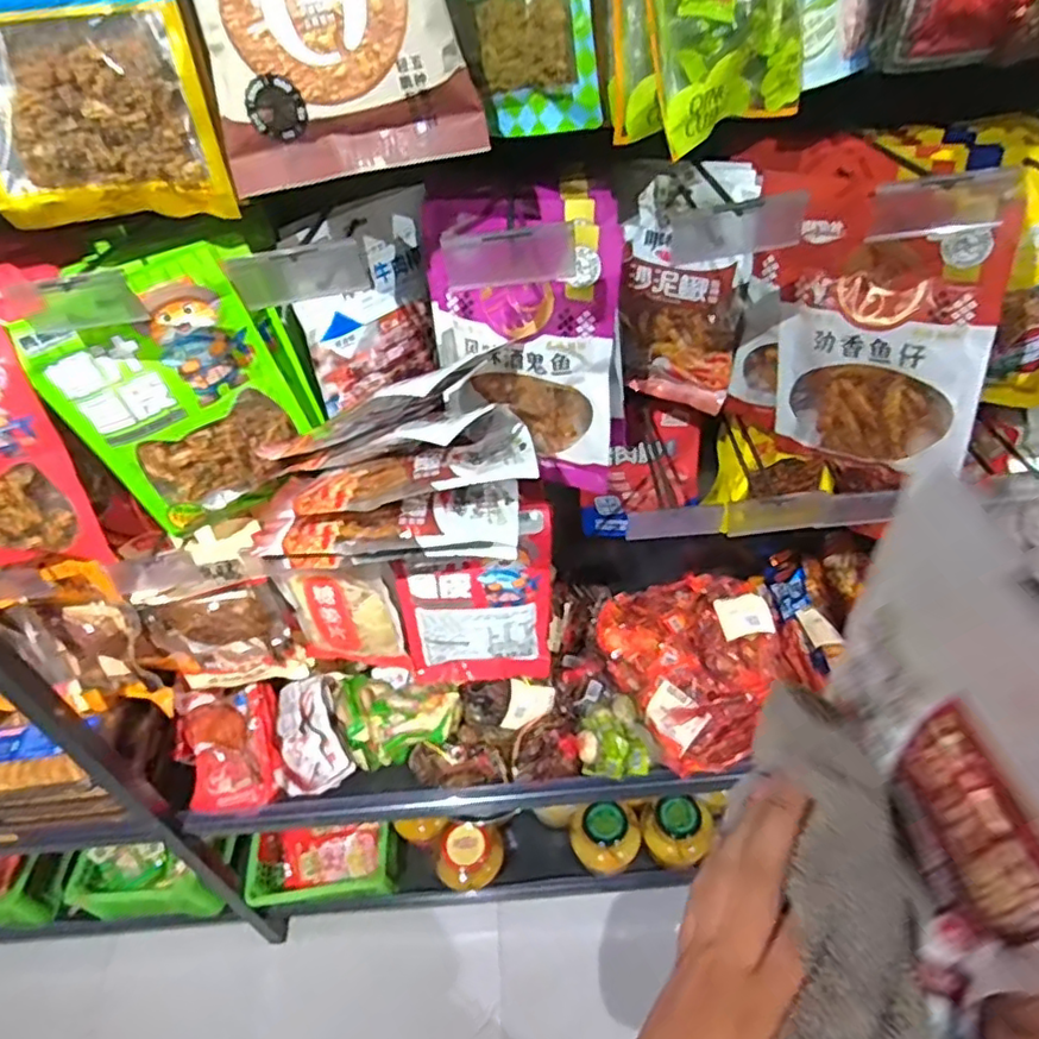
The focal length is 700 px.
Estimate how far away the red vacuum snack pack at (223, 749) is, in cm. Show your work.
Endpoints: (246, 686), (245, 814)
Real size: about 20.4 cm
Size in the image = sqrt((246 - 245)^2 + (814 - 686)^2) = 128 px
Depth = focal length * real size / size in the image = 700 * 20.4 / 128 = 111.6 cm
